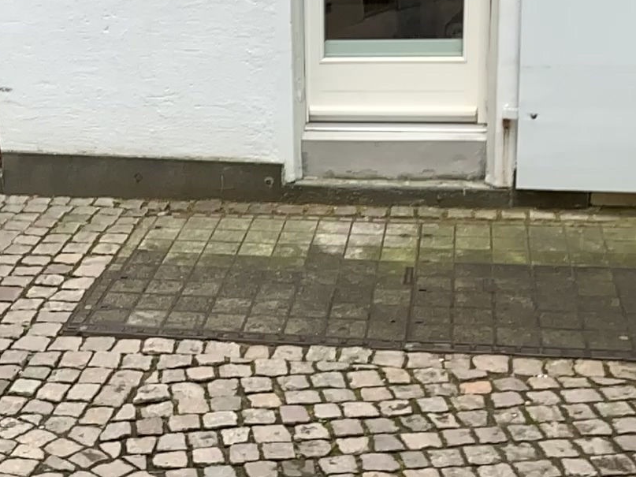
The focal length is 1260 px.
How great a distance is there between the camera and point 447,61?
5034 millimetres

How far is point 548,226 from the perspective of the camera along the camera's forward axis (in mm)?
4760

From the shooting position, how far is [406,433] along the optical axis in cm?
334

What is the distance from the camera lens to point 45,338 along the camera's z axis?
12.9ft

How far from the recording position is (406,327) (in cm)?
397

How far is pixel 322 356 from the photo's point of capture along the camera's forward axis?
12.4ft

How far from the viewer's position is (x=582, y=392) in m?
3.54

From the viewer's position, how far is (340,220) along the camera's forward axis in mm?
4846
